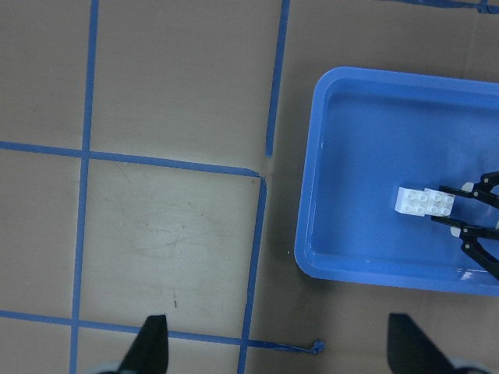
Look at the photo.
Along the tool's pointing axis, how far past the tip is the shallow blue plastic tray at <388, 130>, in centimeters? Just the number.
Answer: 32.3
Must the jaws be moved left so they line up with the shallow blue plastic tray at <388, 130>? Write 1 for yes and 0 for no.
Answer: 0
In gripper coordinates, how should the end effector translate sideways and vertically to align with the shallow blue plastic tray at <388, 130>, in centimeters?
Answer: right by 16.7; up by 10.0
